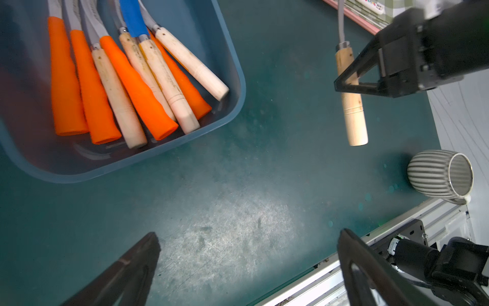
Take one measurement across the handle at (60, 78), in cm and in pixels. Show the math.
Actual size ≈ 14.8 cm
Endpoints: (48, 18), (72, 134)
Size in the image = sqrt((72 - 48)^2 + (134 - 18)^2) = 118 px
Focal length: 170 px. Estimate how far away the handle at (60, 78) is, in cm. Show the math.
Depth = focal length * actual size / size in the image = 170 * 14.8 / 118 = 21.3 cm
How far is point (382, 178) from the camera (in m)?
0.399
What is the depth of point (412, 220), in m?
0.409
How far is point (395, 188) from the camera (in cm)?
41.0
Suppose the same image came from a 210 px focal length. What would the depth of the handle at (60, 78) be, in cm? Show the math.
Depth = focal length * actual size / size in the image = 210 * 14.8 / 118 = 26.3 cm
